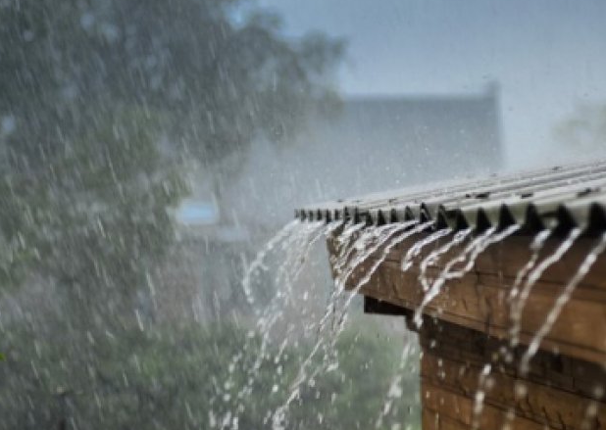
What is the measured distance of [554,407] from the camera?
2742mm

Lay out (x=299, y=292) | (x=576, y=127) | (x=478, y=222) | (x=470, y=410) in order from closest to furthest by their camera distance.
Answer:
(x=478, y=222) < (x=470, y=410) < (x=299, y=292) < (x=576, y=127)

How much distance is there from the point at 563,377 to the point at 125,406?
15.6 metres

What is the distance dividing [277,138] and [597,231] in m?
19.7

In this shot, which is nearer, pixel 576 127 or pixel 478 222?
pixel 478 222

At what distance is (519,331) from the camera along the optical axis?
2097mm

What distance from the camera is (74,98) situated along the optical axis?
63.6 ft

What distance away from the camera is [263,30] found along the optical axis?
21.4 metres

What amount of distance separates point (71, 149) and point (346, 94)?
16.4m

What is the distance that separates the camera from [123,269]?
17685mm

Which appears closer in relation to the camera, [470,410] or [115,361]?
[470,410]

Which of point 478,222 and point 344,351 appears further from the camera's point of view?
point 344,351

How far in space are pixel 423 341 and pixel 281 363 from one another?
52.7 ft

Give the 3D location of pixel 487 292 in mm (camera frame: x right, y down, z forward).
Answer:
(473, 198, 2321)

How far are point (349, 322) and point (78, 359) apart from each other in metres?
6.95

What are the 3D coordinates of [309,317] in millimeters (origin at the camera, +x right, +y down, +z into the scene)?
(153, 2459, 21765)

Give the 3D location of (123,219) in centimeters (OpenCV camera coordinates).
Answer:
(-341, 9, 1739)

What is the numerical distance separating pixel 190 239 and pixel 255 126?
293 cm

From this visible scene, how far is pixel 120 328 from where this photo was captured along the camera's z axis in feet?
59.3

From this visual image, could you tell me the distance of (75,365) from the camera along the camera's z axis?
17509mm

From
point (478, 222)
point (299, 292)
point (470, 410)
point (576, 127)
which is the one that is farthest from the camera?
point (576, 127)

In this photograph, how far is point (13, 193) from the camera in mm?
16938

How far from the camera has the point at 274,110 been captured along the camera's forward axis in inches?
825
